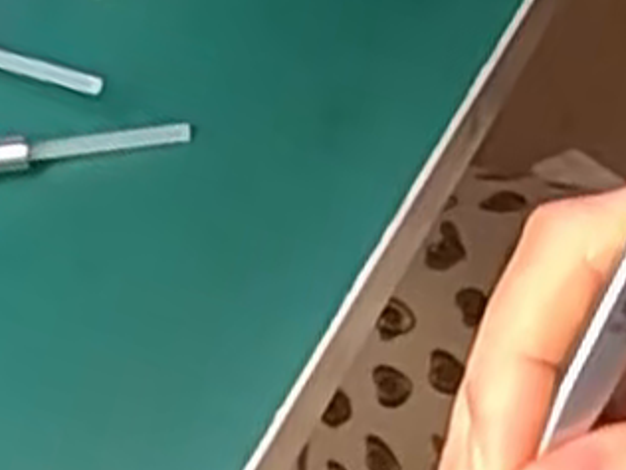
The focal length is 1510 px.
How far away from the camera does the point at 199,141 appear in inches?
11.93

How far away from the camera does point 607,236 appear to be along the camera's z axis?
0.235 m

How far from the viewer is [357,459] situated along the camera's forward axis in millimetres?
562

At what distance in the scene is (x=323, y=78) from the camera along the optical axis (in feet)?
1.029

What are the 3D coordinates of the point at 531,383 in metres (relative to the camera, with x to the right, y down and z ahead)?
(0.035, 0.024, 0.237)

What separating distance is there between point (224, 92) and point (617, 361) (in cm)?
11.1

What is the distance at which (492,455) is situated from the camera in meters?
0.240

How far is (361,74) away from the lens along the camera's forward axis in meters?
0.313

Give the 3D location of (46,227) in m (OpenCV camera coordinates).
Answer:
(-0.051, -0.002, 0.296)

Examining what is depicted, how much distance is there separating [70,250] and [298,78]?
5.9 cm

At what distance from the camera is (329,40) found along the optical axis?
1.044ft

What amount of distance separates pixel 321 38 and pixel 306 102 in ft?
0.052

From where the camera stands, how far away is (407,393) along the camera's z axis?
1.805 ft

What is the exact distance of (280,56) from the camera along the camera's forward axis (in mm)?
316

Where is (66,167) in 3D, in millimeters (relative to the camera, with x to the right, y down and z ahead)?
(-48, -13, 298)
